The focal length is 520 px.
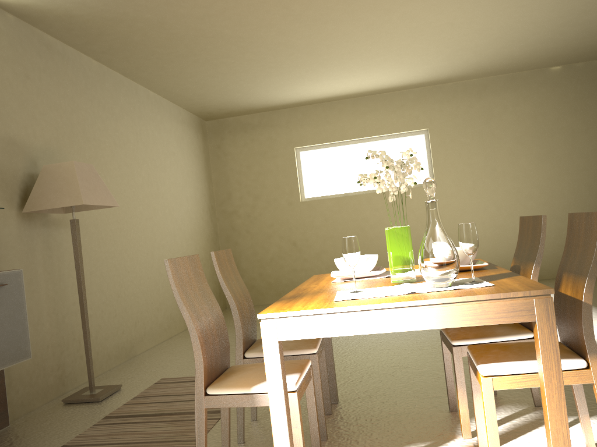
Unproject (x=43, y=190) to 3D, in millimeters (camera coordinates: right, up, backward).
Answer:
(-1872, 246, -3794)

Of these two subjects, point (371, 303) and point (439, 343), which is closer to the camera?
point (371, 303)

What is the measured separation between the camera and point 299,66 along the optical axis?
6.04 metres

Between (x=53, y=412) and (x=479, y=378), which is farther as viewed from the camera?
(x=53, y=412)

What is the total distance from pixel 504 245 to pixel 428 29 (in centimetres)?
354

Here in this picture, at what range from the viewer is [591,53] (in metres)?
6.87

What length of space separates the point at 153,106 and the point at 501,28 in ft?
13.4

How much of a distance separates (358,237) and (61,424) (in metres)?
5.20

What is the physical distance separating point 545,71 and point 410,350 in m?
5.16

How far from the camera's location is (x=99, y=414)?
137 inches

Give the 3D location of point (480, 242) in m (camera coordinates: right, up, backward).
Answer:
(2.64, -0.28, -7.50)

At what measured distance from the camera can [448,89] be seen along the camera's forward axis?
7570mm

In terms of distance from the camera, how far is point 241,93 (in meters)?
6.90

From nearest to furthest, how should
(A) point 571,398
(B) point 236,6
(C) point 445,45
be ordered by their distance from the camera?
(A) point 571,398, (B) point 236,6, (C) point 445,45

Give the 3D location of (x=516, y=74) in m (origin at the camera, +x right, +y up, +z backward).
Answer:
(3.13, 2.14, -7.41)

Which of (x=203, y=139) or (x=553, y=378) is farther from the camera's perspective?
(x=203, y=139)

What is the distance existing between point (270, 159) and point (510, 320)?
656cm

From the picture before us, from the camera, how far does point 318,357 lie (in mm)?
2681

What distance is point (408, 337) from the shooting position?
15.4 feet

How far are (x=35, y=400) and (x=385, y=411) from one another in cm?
256

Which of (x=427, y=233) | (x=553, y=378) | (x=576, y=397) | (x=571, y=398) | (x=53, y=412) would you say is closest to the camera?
(x=553, y=378)

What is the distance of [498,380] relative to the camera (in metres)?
1.95

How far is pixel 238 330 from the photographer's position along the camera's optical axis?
8.87 ft
